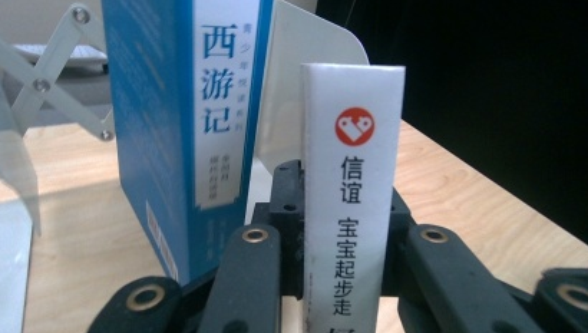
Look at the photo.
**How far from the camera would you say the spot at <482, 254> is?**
0.311 metres

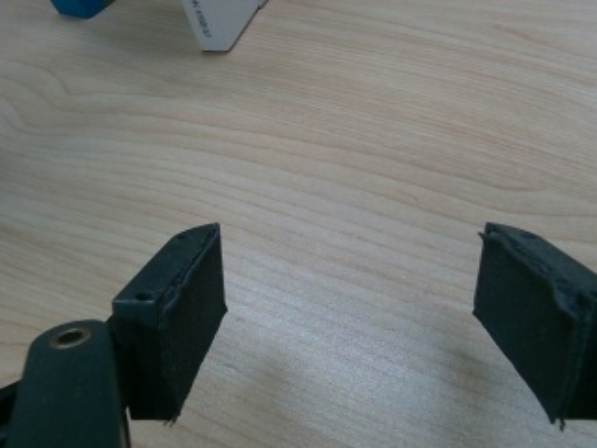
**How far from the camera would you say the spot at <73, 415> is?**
0.052 metres

